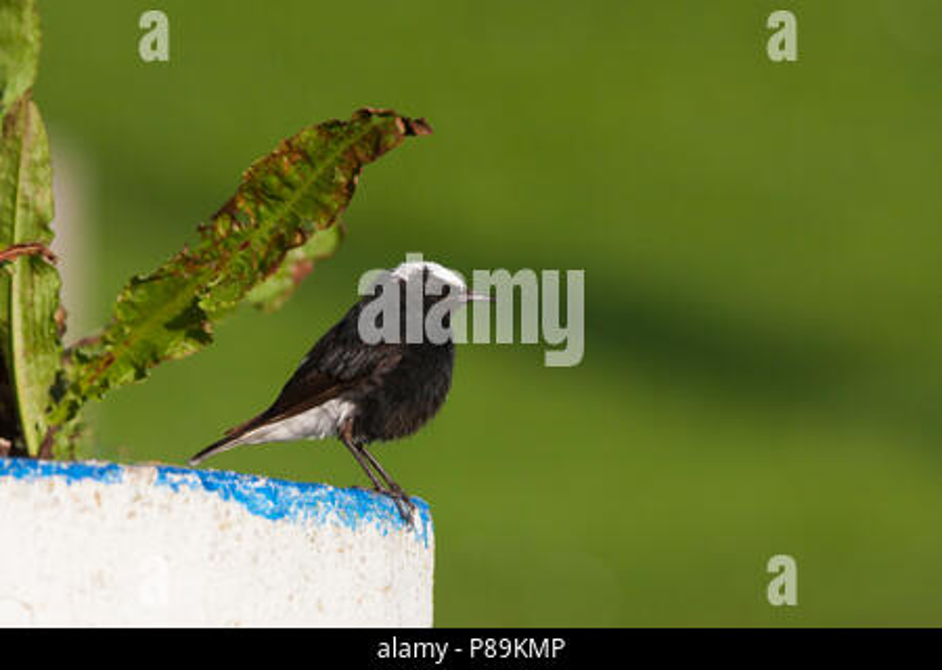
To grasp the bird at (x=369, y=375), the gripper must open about 6.4 cm.
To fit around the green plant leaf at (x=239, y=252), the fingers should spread 4.5 cm.
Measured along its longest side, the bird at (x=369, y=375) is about 15.9 cm.
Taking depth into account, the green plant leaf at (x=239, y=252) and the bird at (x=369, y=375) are 12.9 cm apart.
